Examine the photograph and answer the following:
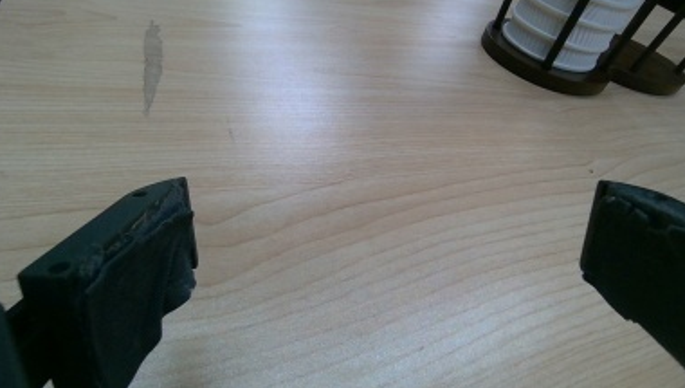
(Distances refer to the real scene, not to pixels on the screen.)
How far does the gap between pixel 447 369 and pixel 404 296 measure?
27 millimetres

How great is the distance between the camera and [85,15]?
0.731 ft

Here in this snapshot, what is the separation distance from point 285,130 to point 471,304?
0.11 meters

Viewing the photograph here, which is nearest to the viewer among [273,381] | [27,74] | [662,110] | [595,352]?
[273,381]

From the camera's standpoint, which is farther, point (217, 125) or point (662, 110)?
point (662, 110)

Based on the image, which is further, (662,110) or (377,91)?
(662,110)

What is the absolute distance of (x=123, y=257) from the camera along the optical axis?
2.46 inches

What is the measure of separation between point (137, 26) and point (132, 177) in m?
0.13

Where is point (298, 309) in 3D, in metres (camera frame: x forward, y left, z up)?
(0.128, 0.014, -0.037)

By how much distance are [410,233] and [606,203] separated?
0.09 metres

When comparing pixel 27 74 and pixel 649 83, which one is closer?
pixel 27 74

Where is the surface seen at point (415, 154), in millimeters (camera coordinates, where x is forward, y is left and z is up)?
(199, -37, 20)

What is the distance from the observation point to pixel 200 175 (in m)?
0.16

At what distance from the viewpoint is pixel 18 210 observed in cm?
13.1

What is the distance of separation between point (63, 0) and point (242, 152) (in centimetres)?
16.4

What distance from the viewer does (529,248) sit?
0.17m

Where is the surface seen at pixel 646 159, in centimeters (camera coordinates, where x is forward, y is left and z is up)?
(24.8, -19.7, 2.2)

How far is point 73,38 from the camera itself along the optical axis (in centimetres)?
20.5

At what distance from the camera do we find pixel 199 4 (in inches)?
10.36

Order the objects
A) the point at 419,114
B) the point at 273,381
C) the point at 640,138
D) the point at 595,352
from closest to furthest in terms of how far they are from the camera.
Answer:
the point at 273,381
the point at 595,352
the point at 419,114
the point at 640,138

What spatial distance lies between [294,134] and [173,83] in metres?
0.07

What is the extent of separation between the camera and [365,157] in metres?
0.19

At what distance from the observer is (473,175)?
0.20 metres
